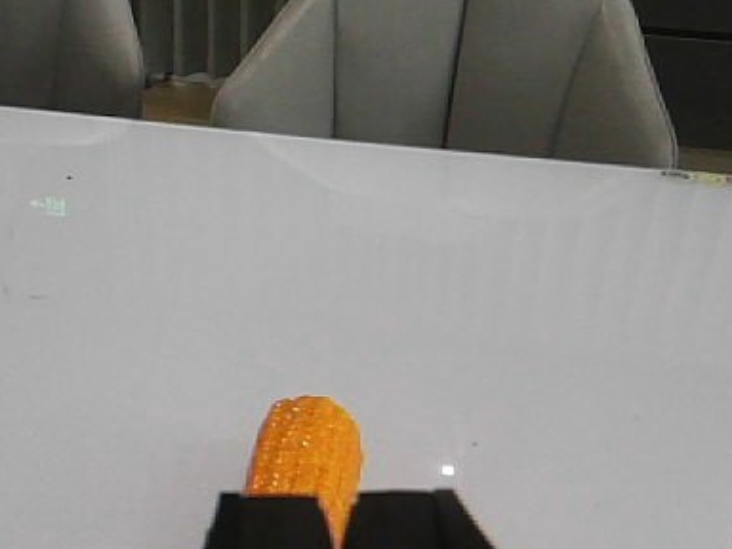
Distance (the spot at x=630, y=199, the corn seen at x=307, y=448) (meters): 0.52
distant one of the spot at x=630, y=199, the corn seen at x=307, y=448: spot at x=630, y=199
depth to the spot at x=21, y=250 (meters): 0.61
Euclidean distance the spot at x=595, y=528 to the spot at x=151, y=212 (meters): 0.42
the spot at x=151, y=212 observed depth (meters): 0.69
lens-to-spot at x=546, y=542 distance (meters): 0.39
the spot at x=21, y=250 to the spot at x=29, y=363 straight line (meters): 0.15
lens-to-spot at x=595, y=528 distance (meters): 0.40
